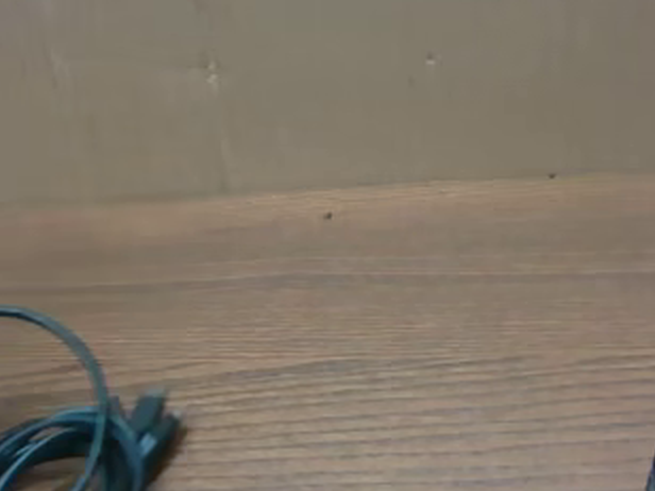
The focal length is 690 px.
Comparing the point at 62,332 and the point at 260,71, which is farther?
the point at 260,71

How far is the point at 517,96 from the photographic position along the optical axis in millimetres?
584

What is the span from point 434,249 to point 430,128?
0.453 feet

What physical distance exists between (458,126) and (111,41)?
0.314m

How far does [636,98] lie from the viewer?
0.574 m

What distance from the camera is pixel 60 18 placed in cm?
59.2

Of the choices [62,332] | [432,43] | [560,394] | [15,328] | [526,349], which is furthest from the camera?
[432,43]

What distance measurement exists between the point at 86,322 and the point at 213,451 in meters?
0.173

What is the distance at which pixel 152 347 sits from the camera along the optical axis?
44.7 centimetres

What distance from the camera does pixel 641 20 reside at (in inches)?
21.42

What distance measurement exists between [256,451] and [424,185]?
33.4 cm

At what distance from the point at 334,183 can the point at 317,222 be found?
7.3 cm

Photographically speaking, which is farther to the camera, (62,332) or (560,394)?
(62,332)

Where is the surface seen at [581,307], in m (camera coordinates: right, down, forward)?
(0.158, 0.038, 0.435)

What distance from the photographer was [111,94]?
62.1 cm

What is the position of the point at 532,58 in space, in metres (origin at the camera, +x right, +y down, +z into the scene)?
(0.170, -0.156, 0.567)

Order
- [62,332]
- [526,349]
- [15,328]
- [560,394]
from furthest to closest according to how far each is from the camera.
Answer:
[15,328]
[62,332]
[526,349]
[560,394]

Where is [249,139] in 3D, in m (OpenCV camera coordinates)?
(-0.071, -0.098, 0.627)

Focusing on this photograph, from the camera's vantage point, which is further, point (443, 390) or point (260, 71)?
point (260, 71)

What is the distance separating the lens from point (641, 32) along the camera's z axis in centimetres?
54.9

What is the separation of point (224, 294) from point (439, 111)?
0.821ft

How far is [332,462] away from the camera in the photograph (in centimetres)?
34.5

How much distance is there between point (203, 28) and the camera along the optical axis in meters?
0.583
